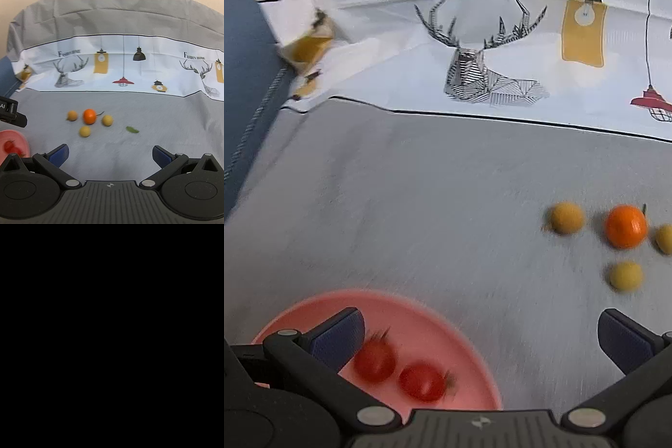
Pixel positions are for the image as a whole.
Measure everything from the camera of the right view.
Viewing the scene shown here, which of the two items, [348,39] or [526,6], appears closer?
[526,6]

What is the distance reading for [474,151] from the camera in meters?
0.367

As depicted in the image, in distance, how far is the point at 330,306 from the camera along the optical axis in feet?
0.841

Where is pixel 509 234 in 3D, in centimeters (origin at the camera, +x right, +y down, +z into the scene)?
(5.4, 0.9, 31.3)

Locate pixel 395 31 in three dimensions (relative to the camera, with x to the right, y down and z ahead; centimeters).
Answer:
(-8.4, -28.3, 47.5)

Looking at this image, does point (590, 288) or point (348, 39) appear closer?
point (590, 288)

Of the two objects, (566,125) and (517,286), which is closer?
(517,286)

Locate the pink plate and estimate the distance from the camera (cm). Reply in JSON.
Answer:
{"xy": [445, 327], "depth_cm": 24.0}

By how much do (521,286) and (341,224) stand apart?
17.0cm

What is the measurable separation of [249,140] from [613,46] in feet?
1.621

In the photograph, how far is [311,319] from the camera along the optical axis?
9.95 inches

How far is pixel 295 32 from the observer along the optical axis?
381 millimetres

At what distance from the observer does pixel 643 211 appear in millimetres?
316

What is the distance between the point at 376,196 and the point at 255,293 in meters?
0.145

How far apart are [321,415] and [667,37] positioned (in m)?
0.586

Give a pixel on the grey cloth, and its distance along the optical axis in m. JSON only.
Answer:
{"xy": [397, 202], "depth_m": 0.336}

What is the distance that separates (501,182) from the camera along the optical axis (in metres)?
0.344

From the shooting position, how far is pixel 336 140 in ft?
1.216

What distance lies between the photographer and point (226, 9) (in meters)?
0.326
